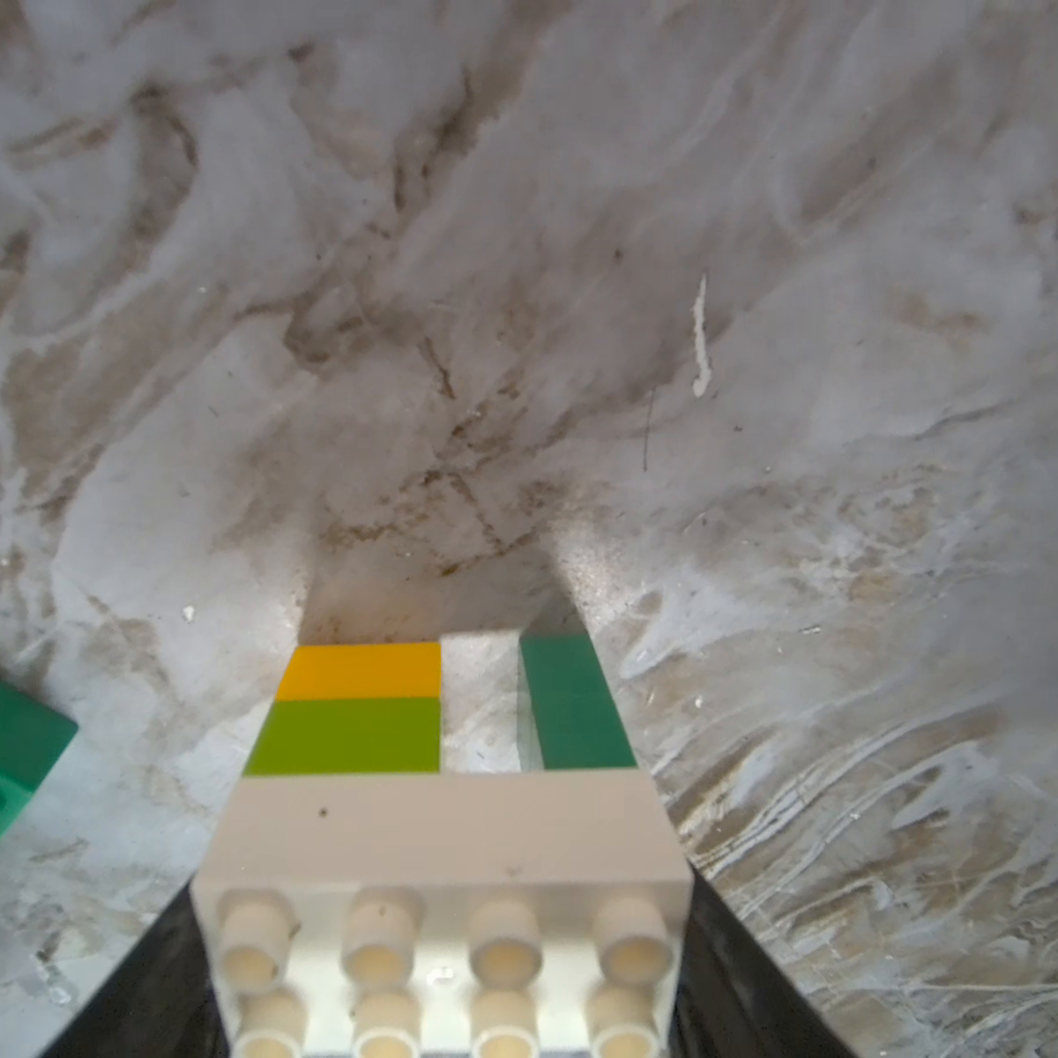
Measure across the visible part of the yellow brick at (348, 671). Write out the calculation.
Physical span ≈ 3.0 cm
Edge pixels: (285, 673), (440, 669)
Apparent span = sqrt((440 - 285)^2 + (673 - 669)^2) = 155 px
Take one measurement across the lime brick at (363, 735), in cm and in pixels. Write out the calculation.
Physical span ≈ 3.1 cm
Edge pixels: (258, 738), (440, 734)
Apparent span = sqrt((440 - 258)^2 + (738 - 734)^2) = 182 px
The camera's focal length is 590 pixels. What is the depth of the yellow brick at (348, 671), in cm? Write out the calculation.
Distance = focal length * physical span / apparent span = 590 * 3.0 / 155 = 11.4 cm
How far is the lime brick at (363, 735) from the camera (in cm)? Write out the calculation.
Distance = focal length * physical span / apparent span = 590 * 3.1 / 182 = 10.0 cm
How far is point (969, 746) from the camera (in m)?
0.15
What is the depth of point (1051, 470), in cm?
11.4
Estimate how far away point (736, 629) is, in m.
0.13
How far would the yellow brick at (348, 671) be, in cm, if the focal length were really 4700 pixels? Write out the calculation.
Distance = focal length * physical span / apparent span = 4700 * 3.0 / 155 = 91.0 cm
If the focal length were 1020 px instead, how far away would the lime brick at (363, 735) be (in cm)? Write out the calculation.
Distance = focal length * physical span / apparent span = 1020 * 3.1 / 182 = 17.4 cm
